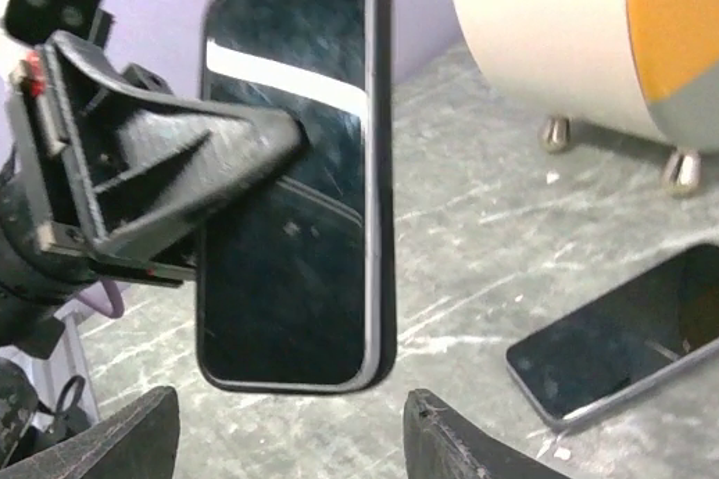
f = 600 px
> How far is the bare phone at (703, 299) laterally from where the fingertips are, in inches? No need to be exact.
9 in right
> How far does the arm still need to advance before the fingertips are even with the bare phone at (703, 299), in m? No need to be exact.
~0.15 m
